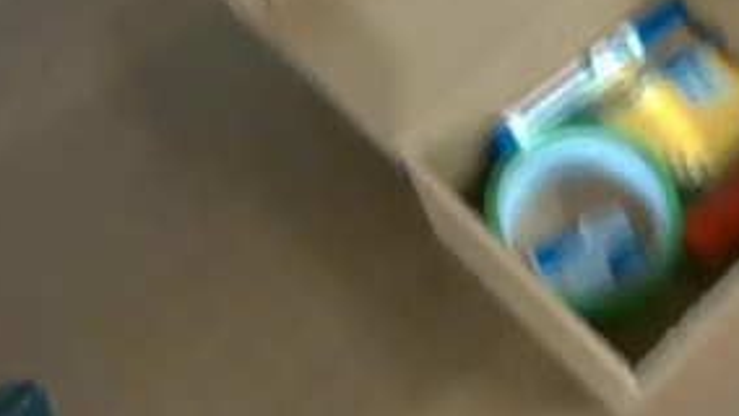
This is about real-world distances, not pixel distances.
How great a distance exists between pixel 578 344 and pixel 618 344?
84 mm

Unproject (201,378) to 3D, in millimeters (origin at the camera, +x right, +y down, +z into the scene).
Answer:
(-84, 86, 460)

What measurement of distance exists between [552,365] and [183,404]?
18.9cm

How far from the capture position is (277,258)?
0.473 metres

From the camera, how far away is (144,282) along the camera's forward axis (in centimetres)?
48.6

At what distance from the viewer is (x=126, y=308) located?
0.483m

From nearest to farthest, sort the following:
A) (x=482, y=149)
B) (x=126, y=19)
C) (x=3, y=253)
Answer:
(x=482, y=149)
(x=3, y=253)
(x=126, y=19)

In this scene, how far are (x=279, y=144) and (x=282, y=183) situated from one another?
0.025 m

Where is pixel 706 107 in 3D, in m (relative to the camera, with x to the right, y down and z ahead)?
(0.178, -0.052, 0.425)

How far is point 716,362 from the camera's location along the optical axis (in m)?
0.401

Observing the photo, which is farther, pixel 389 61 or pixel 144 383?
pixel 144 383

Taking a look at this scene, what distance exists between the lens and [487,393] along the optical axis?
423mm

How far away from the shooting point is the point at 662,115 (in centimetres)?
42.5

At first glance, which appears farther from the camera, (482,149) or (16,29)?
(16,29)

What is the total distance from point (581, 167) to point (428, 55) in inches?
4.19

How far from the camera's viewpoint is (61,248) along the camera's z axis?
0.505m

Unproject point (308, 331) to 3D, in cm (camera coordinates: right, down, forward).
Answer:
(-3.0, 6.3, 45.5)

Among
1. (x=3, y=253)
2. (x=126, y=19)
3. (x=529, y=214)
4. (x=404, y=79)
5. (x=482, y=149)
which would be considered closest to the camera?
(x=404, y=79)

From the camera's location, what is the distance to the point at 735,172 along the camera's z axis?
419mm

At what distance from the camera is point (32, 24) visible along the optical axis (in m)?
0.569

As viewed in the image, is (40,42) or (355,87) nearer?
(355,87)

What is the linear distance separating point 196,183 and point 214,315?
0.260 feet

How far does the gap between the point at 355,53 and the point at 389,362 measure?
0.514 feet
